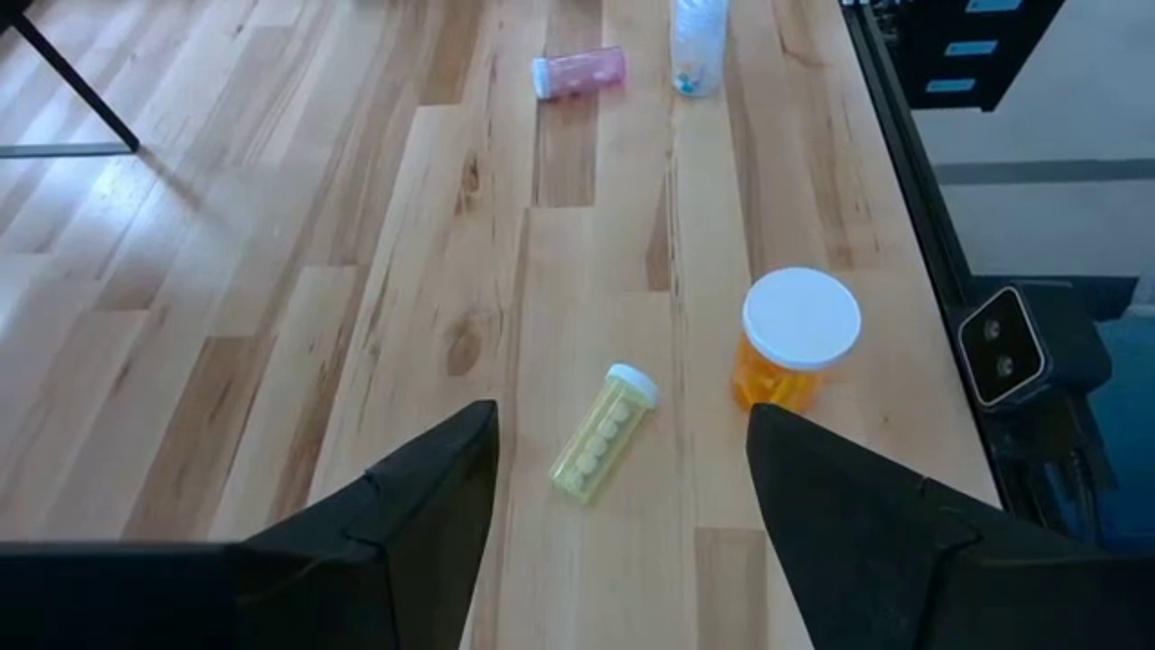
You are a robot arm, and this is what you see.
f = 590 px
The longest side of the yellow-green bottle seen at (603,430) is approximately 6.6 centimeters.
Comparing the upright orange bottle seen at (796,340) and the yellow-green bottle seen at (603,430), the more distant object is the yellow-green bottle.
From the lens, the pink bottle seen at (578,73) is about 40.3 centimeters away.
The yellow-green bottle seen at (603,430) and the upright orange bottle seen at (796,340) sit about 10.3 centimeters from each other.
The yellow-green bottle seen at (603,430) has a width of 2.3 centimeters.
